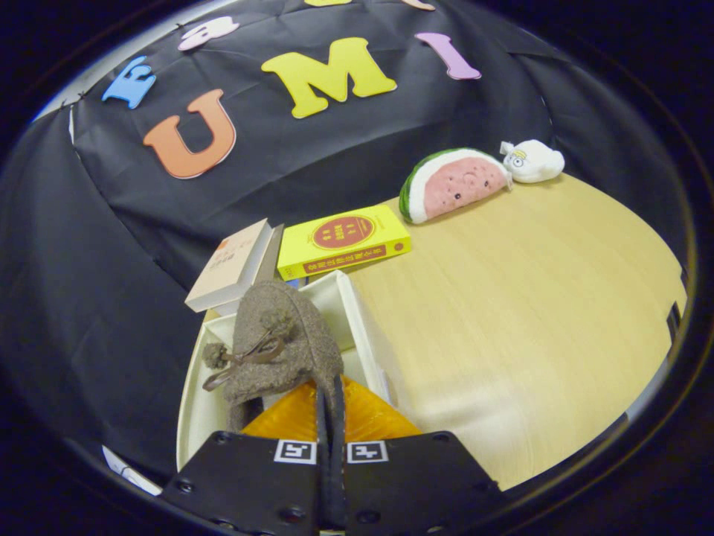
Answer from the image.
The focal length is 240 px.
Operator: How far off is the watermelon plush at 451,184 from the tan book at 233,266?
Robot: 0.516 meters
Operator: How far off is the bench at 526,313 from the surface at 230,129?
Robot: 0.898 meters
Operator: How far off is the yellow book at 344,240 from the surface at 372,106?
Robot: 0.542 meters
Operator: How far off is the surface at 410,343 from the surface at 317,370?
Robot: 0.212 meters
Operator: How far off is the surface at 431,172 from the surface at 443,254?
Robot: 0.209 meters
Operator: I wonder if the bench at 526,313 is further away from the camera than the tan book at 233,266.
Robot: No
